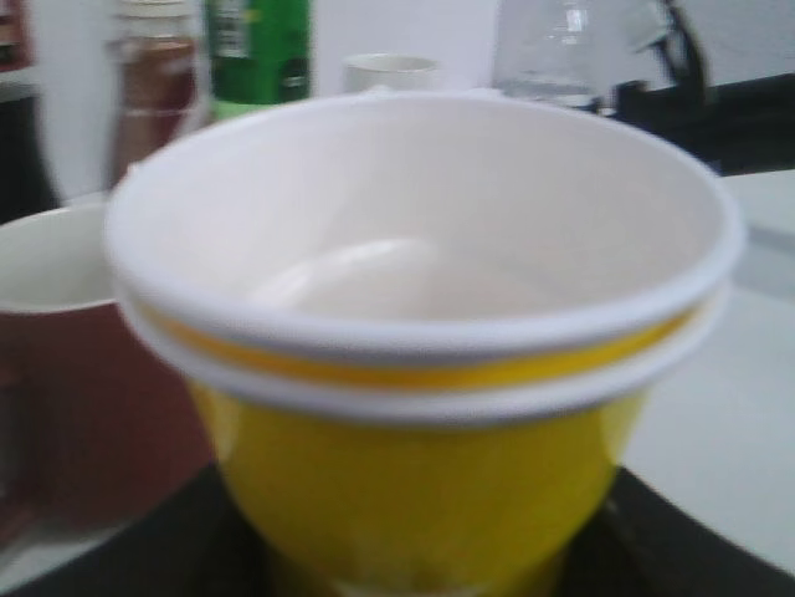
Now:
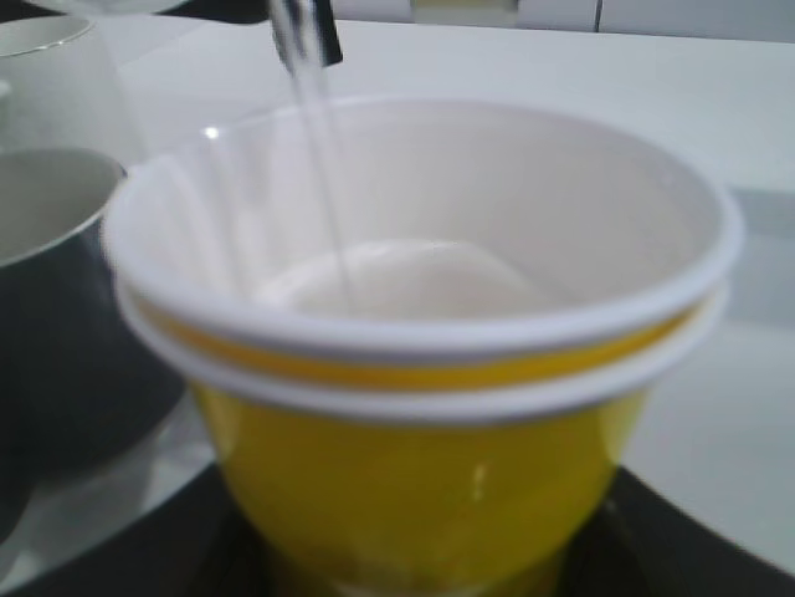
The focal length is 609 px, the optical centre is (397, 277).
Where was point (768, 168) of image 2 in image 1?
out of view
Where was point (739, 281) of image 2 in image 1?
out of view
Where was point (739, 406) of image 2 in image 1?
out of view
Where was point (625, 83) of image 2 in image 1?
out of view
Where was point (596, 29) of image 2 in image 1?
out of view
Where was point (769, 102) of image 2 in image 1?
out of view
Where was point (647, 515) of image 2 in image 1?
on the gripper
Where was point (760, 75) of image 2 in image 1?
out of view
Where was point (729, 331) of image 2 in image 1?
out of view
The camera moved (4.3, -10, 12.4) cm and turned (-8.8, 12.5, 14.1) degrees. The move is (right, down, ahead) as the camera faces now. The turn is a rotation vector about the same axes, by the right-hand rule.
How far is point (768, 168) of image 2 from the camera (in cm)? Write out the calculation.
Match in image 1: out of view, so can't triangulate
Depth by eye: about 34.0 cm
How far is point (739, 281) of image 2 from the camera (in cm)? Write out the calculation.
Match in image 1: out of view, so can't triangulate
Depth by eye: about 26.8 cm
